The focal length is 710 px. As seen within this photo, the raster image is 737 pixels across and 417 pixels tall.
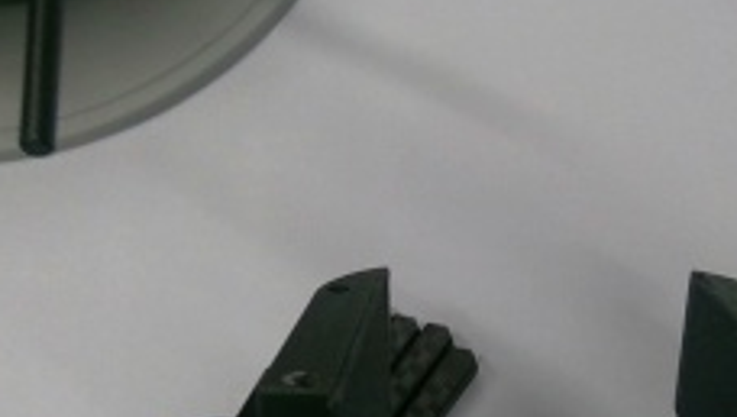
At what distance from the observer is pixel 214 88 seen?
0.181 m

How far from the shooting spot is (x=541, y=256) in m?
0.144

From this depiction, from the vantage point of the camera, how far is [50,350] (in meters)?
0.154

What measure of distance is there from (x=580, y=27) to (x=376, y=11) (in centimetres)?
5.1

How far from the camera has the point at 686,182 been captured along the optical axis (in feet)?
0.480

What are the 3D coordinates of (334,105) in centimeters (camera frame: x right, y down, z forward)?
(-0.7, -2.4, 17.2)

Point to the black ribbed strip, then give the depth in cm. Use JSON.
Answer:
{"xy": [421, 376], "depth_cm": 13.2}

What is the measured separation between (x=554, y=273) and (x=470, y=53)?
0.201ft

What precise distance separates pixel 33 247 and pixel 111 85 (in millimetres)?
42

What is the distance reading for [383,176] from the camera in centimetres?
16.1

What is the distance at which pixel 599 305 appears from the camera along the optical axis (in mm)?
137

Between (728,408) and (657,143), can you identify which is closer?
(728,408)

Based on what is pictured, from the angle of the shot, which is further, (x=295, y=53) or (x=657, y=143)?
(x=295, y=53)

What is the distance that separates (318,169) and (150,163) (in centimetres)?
4.0

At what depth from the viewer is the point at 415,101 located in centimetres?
16.9

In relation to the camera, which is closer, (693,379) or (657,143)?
(693,379)

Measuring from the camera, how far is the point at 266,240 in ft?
0.517

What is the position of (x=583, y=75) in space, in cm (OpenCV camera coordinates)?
(5.1, -3.2, 16.5)
